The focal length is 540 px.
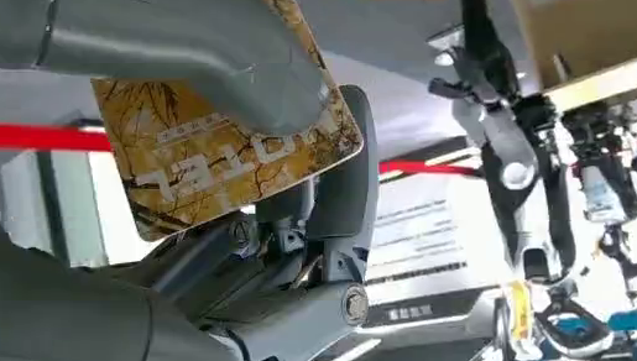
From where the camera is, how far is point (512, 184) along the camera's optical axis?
1.620 metres

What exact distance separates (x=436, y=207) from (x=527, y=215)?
19.725 feet

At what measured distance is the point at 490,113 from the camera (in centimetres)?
165.0

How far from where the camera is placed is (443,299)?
24.459ft

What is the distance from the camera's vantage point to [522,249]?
159.8 cm

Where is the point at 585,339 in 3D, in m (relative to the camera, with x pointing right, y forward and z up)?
(0.882, 1.751, -0.525)

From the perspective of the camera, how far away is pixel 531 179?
1598mm

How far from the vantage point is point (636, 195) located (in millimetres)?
3614

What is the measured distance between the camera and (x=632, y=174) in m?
3.670

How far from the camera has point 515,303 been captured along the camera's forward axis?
185.1 cm

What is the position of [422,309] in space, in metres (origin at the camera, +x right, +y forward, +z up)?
(1.478, 7.603, -1.841)

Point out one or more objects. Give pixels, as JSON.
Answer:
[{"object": "gold-brown patterned card", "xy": [220, 151]}]
